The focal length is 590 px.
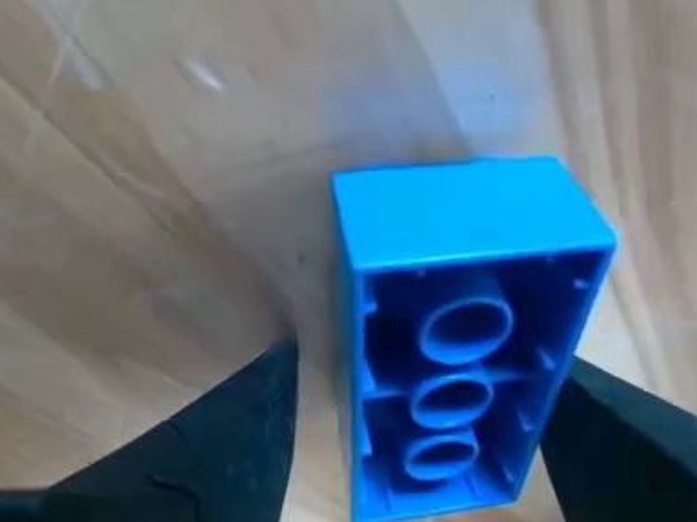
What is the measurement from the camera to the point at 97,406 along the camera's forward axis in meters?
0.11

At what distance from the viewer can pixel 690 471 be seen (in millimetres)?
61

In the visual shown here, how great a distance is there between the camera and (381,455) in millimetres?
99

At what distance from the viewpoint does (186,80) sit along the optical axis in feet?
0.24

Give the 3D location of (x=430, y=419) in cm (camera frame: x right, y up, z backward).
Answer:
(1.2, -2.4, -8.7)

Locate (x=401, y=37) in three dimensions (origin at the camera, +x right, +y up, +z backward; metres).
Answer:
(0.007, 0.028, -0.075)

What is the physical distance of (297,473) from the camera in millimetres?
143

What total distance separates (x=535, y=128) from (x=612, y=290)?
46 millimetres

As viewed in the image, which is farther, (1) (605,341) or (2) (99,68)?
(1) (605,341)

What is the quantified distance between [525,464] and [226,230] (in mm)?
62

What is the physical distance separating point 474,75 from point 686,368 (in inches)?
4.10

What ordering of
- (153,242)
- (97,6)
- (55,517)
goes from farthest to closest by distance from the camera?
1. (153,242)
2. (97,6)
3. (55,517)

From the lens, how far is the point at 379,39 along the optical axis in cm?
7.4

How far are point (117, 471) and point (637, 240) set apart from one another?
0.309 ft

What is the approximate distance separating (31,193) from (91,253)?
0.01 metres

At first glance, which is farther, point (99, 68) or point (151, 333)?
point (151, 333)

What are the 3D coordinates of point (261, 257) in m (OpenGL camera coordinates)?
(-0.014, 0.001, -0.095)

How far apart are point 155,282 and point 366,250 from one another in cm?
4.4

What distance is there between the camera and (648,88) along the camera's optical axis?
3.37 inches

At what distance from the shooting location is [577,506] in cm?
8.6

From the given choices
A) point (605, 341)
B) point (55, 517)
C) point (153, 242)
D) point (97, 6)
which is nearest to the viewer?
point (55, 517)

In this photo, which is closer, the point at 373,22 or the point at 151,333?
the point at 373,22

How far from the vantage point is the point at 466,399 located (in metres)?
0.09
